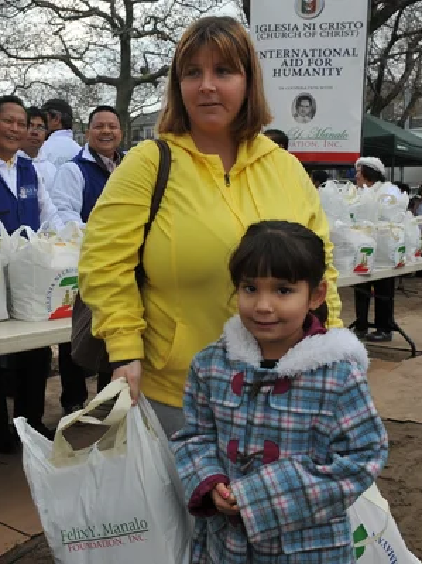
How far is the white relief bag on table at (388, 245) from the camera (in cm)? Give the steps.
Edges: (390, 223), (390, 267)
Actual span ≈ 35.7 cm
Apparent span = 267 - 223 = 44 px
Focal length ≈ 720 px
Distance from the camera = focal length · actual span / apparent span = 720 · 35.7 / 44 = 584.2 cm
